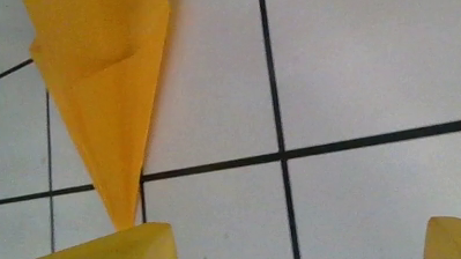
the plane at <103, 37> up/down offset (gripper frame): 2.5 centimeters down
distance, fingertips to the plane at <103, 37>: 20.9 centimeters
